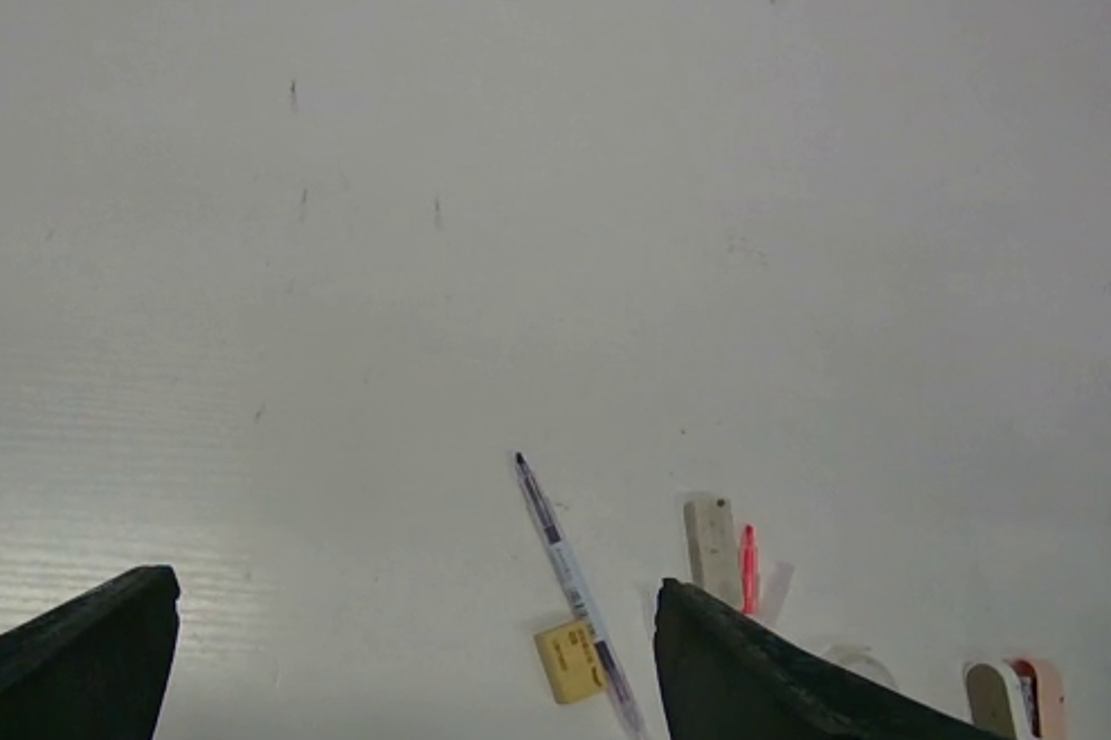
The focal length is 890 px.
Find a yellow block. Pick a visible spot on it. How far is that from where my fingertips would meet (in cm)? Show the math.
Where the fingertips would meet: pixel (409, 595), depth ≈ 14.9 cm
Yellow block: pixel (567, 651), depth ≈ 38.7 cm
Ahead = object depth - fingertip depth = 38.7 - 14.9 = 23.8 cm
Right of the fingertips ≈ 6.0 cm
Down from the fingertips ≈ 5.1 cm
Total distance = sqrt(ahead^2 + right^2 + down^2) = sqrt(23.8^2 + 6.0^2 + 5.1^2) = 25.1 cm
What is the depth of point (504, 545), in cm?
39.8
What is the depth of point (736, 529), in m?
0.434
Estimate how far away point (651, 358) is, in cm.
43.8
